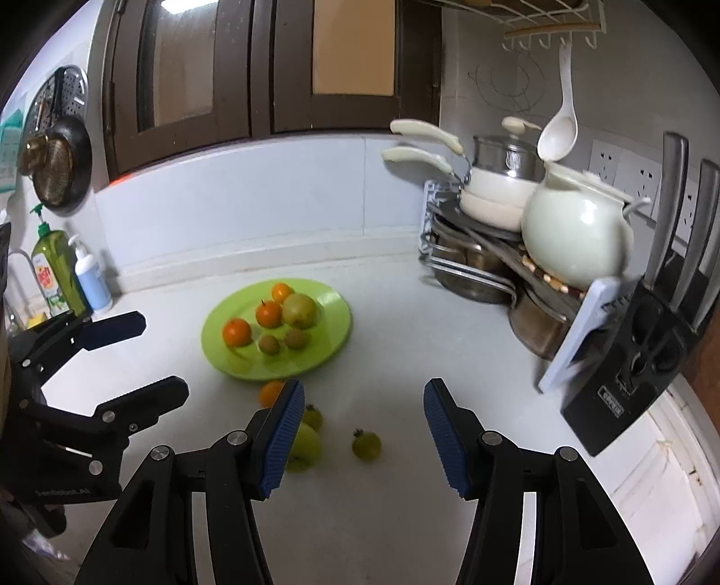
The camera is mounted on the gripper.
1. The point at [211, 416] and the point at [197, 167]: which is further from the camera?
Between the point at [211, 416] and the point at [197, 167], the object deeper in the scene is the point at [197, 167].
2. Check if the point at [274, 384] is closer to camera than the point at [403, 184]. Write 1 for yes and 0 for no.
1
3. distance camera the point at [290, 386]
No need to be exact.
From the viewpoint of this photo, the point at [290, 386] is 11 cm away.
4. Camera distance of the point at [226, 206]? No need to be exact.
The range from the camera to the point at [226, 206] is 46 cm.
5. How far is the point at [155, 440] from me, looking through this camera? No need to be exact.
In this image, the depth of the point at [155, 440] is roughly 23 cm.
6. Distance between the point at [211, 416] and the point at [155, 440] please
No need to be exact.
The point at [155, 440] lies at a distance from the point at [211, 416] of about 8 cm.
